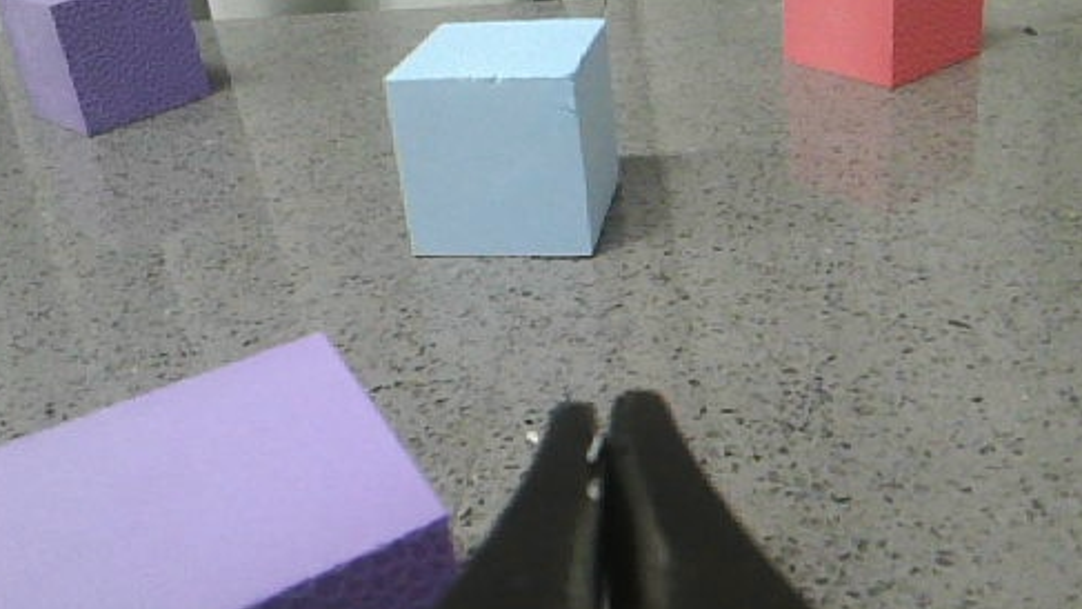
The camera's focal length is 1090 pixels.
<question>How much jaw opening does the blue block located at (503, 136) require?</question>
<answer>From the image, the width of the blue block located at (503, 136) is estimated at 7.6 cm.</answer>
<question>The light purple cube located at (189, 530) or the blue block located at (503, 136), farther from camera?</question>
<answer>Between the light purple cube located at (189, 530) and the blue block located at (503, 136), the one lying at greater depth is the blue block.</answer>
